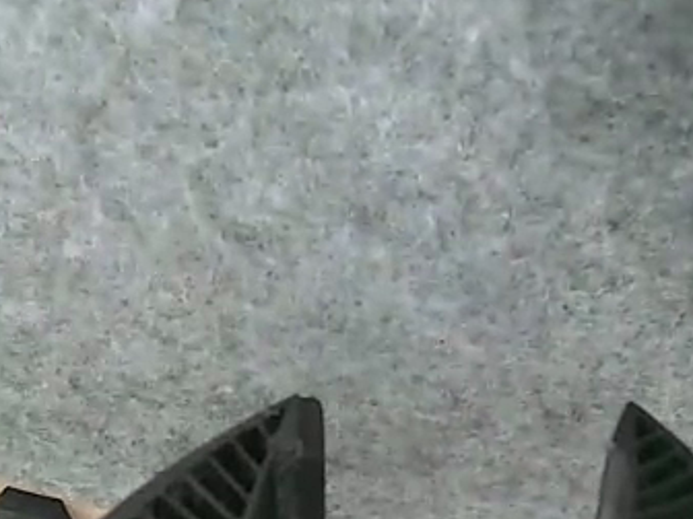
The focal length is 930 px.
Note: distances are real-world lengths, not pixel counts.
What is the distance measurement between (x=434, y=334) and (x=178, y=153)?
0.062m

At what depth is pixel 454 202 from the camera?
175 mm

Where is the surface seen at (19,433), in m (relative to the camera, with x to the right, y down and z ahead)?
(-0.073, 0.039, 0.211)

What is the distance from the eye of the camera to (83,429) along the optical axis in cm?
20.8

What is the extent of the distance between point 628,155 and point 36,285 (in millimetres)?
119

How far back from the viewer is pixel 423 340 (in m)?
0.190

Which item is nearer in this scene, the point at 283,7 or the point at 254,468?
the point at 254,468

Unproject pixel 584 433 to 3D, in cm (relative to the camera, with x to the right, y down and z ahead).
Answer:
(5.1, 3.8, 19.8)

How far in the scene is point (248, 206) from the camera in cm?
17.9

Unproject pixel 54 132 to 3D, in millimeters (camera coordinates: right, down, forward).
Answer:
(-54, -23, 176)

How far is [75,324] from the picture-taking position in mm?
196

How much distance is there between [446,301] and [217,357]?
5.0 centimetres

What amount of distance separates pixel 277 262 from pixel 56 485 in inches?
3.16

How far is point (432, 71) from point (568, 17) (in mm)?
25

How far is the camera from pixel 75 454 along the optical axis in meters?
0.212

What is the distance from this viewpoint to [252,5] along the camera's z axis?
0.161m

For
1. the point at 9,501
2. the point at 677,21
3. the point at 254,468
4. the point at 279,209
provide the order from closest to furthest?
1. the point at 254,468
2. the point at 677,21
3. the point at 279,209
4. the point at 9,501

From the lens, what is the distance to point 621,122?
0.541 feet

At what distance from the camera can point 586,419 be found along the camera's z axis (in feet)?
0.643

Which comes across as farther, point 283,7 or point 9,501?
point 9,501

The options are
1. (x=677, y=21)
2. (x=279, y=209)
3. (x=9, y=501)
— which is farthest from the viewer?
(x=9, y=501)

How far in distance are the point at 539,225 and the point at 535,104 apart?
2.4cm
